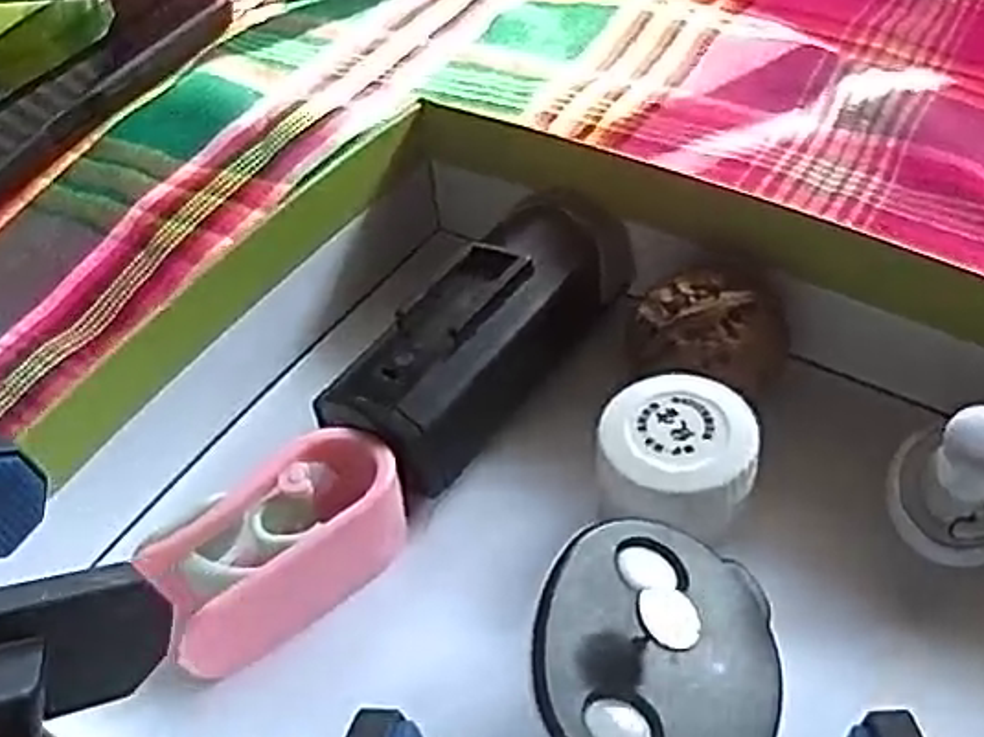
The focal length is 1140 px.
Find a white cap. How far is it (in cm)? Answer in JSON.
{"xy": [677, 442], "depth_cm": 18.5}
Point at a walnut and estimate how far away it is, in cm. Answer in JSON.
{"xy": [707, 324], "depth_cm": 19.7}
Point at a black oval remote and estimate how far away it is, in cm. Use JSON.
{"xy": [653, 664], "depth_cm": 15.8}
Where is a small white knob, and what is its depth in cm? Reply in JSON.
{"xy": [966, 476], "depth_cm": 17.1}
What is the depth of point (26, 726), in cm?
11.1
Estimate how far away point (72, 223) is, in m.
0.263
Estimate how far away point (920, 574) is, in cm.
18.8
